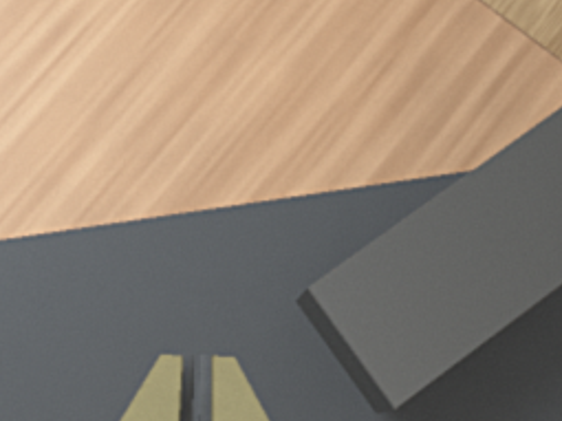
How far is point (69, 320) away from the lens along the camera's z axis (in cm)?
36.3

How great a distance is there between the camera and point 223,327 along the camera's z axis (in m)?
0.37

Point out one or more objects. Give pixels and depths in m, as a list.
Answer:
- block (483, 252): 0.346 m

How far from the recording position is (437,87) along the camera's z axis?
0.39m

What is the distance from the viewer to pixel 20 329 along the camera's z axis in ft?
1.18

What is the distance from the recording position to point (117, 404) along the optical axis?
1.179 feet

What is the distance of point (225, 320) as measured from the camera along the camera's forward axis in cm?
36.8
